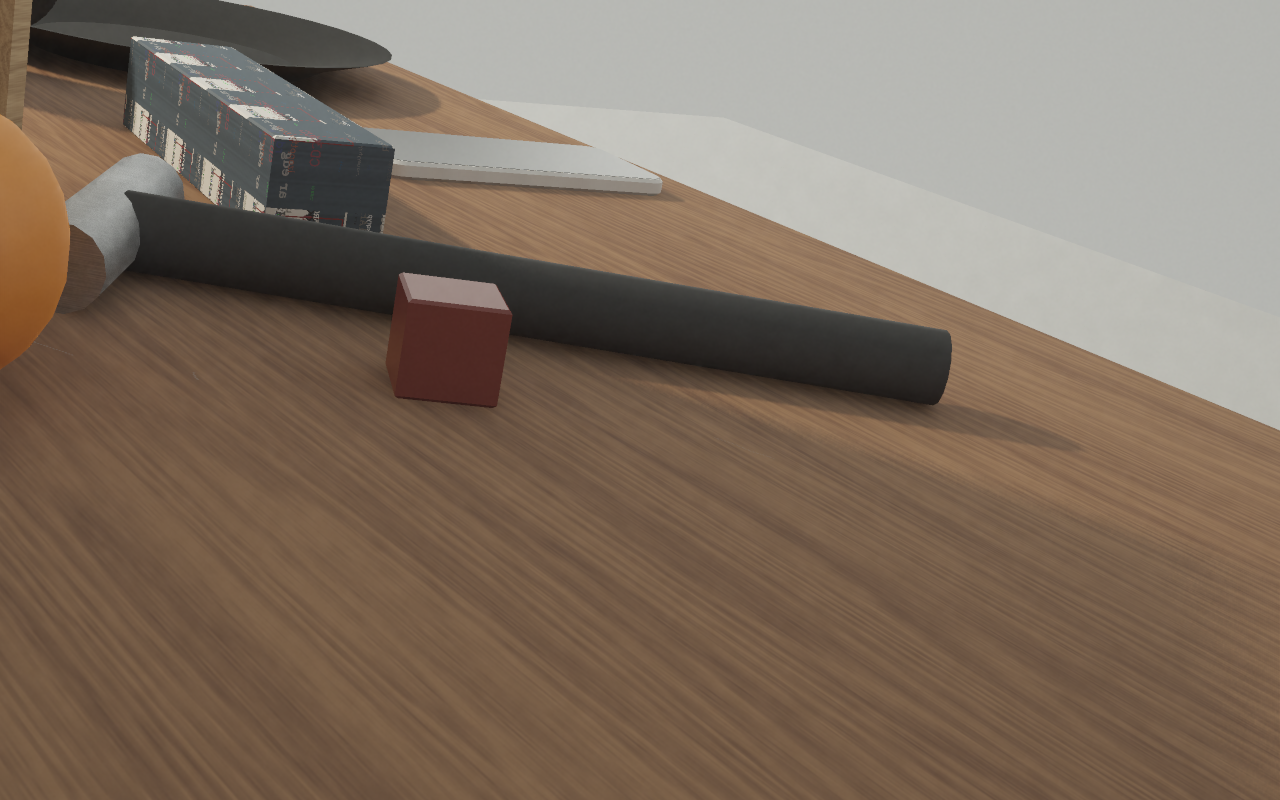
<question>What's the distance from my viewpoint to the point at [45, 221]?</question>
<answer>40.9 cm</answer>
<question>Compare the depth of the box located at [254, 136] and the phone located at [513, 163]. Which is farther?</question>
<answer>the phone</answer>
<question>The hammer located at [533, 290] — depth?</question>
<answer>55.2 cm</answer>
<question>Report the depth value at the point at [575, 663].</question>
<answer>35.2 cm</answer>
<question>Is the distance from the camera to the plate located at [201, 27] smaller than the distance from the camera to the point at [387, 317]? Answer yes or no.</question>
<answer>no</answer>
